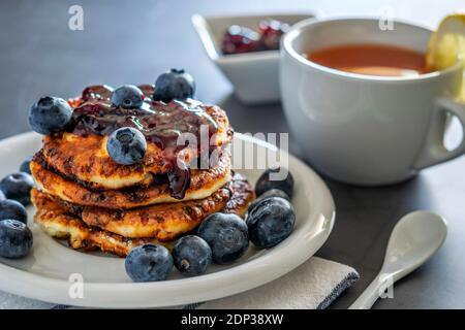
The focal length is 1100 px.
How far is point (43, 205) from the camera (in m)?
0.46
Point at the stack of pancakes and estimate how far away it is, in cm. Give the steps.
Location: (128, 191)
Edge pixels: (31, 193), (250, 187)
Apparent size = √((250 − 31)² + (193 − 187)²) = 219 px
Physical size ≈ 8.7 cm
Distance from the camera = focal length × physical size / apparent size = 1100 × 8.7 / 219 = 43.7 cm
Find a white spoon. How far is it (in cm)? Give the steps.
Location: (405, 252)
Edge pixels: (358, 308), (436, 215)
Apparent size = √((436 − 358)² + (308 − 215)²) = 121 px
Physical size ≈ 5.1 cm
Distance from the camera = focal length × physical size / apparent size = 1100 × 5.1 / 121 = 46.4 cm
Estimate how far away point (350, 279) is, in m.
0.43
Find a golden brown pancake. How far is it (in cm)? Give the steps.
Location: (167, 213)
Edge pixels: (68, 211), (252, 199)
Apparent size = √((252 − 68)² + (211 − 199)²) = 184 px
Physical size ≈ 7.3 cm
Distance from the camera = focal length × physical size / apparent size = 1100 × 7.3 / 184 = 43.6 cm
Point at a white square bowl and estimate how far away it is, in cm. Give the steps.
Location: (247, 64)
Edge pixels: (214, 15), (279, 99)
Apparent size = √((279 − 214)² + (99 − 15)²) = 106 px
Physical size ≈ 5.7 cm
Distance from the camera = focal length × physical size / apparent size = 1100 × 5.7 / 106 = 59.2 cm
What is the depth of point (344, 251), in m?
0.47
